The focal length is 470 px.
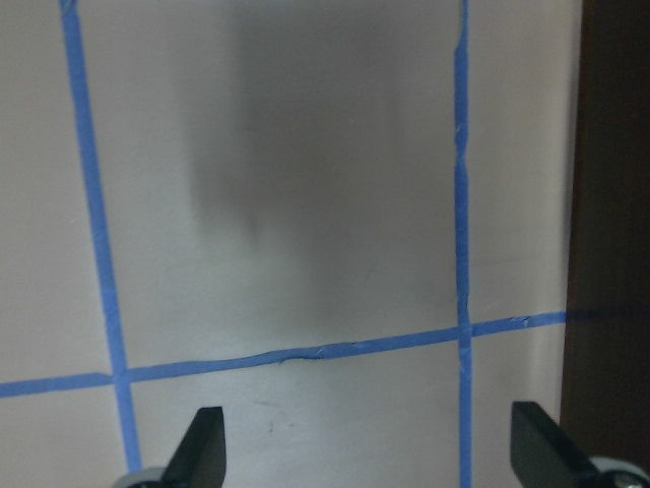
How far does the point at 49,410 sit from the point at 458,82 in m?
0.35

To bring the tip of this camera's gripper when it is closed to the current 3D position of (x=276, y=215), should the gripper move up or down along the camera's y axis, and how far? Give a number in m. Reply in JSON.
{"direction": "up", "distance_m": 0.078}

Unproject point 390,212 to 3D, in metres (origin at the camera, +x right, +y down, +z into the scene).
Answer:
(0.043, -0.023, 0.325)

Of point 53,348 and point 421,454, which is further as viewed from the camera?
point 421,454

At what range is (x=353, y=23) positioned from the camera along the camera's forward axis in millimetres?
299

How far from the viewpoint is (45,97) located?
280 mm

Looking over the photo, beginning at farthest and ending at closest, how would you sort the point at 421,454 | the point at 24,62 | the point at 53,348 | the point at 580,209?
the point at 421,454
the point at 580,209
the point at 53,348
the point at 24,62

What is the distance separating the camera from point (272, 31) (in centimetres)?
29.2

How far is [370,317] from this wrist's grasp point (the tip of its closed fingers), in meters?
0.18

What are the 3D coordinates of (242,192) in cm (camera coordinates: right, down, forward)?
(-5.6, -3.5, 30.7)

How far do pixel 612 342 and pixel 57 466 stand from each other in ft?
1.26

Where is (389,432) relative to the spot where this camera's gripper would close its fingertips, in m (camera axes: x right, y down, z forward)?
(0.034, 0.083, 0.195)

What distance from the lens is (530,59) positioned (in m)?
0.32

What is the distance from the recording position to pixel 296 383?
1.105 ft

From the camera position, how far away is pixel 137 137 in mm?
291

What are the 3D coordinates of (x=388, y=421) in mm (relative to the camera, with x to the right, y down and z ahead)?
(46, 132, 354)

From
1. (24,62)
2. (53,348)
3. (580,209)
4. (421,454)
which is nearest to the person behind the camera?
(24,62)

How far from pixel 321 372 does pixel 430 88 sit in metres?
0.21

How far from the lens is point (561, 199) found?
1.123 ft

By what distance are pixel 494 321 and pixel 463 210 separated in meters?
0.09

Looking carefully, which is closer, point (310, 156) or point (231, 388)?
point (310, 156)

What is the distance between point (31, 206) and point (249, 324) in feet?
0.51

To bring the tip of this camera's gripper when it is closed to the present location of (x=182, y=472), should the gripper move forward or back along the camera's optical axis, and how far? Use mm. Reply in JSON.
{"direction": "back", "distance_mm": 49}

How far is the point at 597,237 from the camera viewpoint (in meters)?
0.32

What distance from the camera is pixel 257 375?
331mm

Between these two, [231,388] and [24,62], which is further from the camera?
[231,388]

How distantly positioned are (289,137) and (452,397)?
22.6 cm
